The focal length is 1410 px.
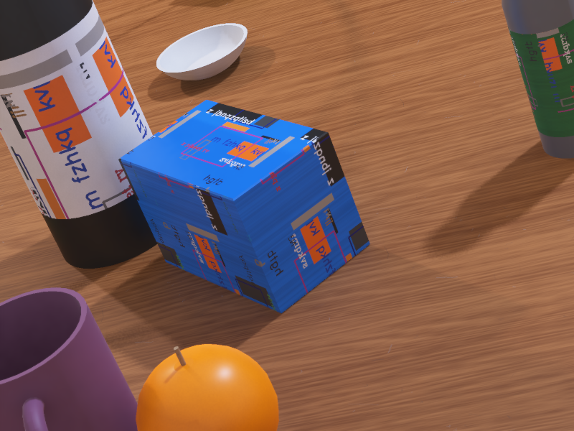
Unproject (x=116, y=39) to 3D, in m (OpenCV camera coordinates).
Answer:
(-0.153, -0.158, 1.266)

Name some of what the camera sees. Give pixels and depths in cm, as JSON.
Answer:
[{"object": "box", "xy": [247, 202], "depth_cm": 76.9}]

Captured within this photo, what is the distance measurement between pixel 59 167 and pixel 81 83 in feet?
0.186

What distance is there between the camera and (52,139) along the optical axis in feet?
2.855

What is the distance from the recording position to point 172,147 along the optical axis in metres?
0.844

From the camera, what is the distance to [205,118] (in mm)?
863

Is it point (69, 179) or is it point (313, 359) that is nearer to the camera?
point (313, 359)

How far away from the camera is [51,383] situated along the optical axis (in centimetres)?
66.7

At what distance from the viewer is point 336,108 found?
3.271 feet

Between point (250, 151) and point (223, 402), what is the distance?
0.192 m

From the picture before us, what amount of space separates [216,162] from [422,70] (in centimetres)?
24.9

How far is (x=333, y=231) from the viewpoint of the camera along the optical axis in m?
0.811

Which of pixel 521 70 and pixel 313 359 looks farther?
pixel 521 70

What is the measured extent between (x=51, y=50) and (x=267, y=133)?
143 millimetres

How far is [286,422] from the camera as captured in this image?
716 millimetres

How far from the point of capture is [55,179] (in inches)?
34.89

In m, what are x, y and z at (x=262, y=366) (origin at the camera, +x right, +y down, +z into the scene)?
(-0.013, 0.082, 0.765)

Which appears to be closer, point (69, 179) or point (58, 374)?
point (58, 374)
